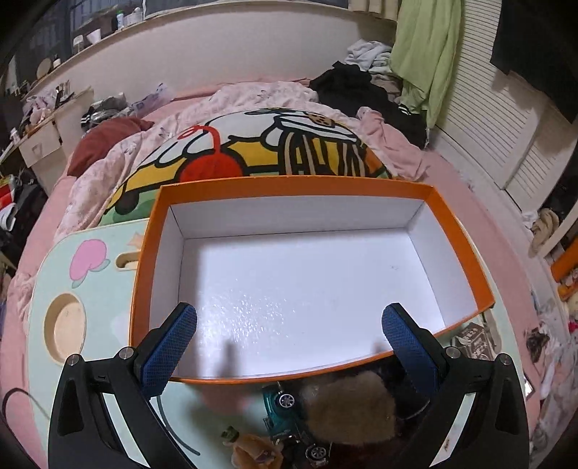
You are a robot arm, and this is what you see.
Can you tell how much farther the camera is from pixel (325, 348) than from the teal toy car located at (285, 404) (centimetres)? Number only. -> 4.8
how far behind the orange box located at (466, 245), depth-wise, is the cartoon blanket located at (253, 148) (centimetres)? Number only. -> 7.6
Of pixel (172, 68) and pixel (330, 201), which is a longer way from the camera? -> pixel (172, 68)
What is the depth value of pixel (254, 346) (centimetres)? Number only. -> 14.6
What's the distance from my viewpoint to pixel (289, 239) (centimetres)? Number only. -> 20.2
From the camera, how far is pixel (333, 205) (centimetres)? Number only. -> 17.9
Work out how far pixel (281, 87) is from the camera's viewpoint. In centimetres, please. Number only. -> 71.6
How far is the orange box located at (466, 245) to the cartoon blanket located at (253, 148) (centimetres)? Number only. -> 22.7
